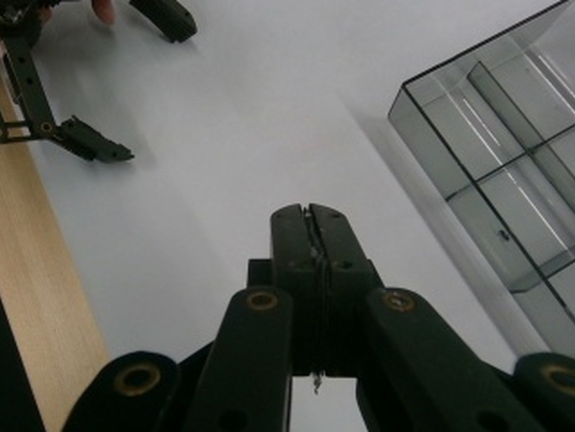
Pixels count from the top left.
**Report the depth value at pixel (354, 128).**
About 24.9 centimeters.

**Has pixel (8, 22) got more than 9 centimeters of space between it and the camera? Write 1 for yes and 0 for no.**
1

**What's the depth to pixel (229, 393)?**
That's 5.0 centimeters.

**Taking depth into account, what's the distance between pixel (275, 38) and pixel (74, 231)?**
That's roughly 18.0 centimeters.

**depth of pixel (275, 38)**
26.5 centimeters, roughly.

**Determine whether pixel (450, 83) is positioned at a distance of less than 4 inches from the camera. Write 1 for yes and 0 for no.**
0

